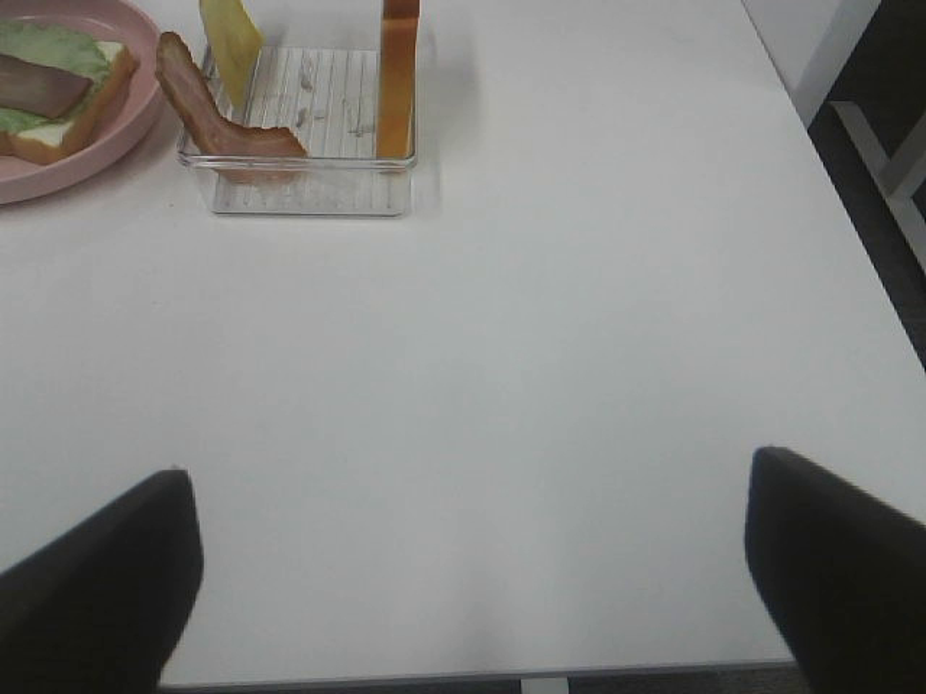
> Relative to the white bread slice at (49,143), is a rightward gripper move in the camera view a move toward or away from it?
away from
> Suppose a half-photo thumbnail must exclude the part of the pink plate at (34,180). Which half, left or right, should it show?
right
